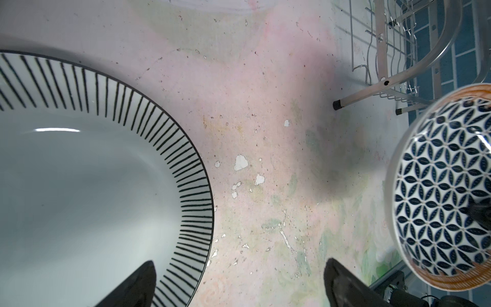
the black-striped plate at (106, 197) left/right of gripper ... Left
